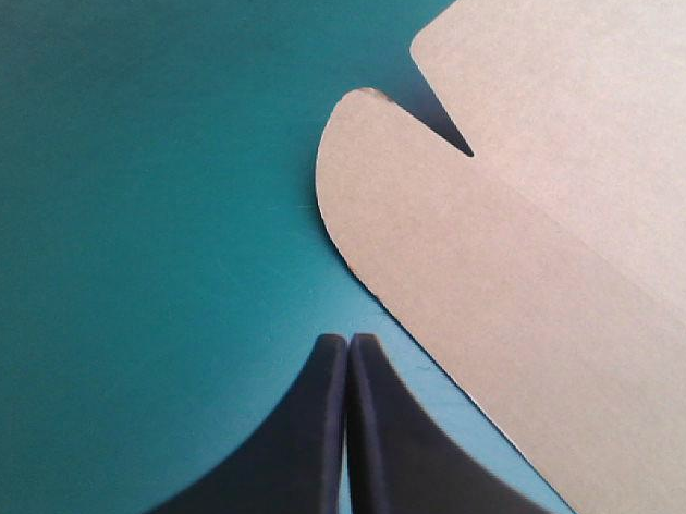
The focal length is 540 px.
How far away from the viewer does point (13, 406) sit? ~26.4 cm
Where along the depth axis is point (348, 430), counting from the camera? ~10.3 cm
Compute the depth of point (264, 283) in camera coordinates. ~29.5 cm
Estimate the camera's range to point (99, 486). ~24.8 cm
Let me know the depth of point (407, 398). ~9.3 cm
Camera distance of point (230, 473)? ~6.9 cm
